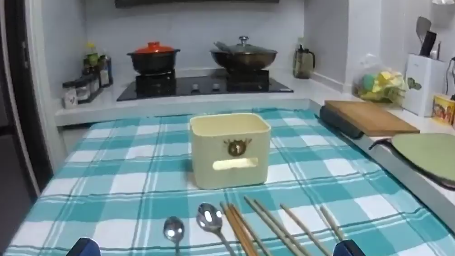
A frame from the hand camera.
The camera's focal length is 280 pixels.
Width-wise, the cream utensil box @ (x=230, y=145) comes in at 0.159 m.
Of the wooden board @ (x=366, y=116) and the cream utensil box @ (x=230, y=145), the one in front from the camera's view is the cream utensil box.
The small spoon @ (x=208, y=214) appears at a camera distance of 0.483 m.
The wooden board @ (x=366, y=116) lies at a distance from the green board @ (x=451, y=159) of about 0.325 m.
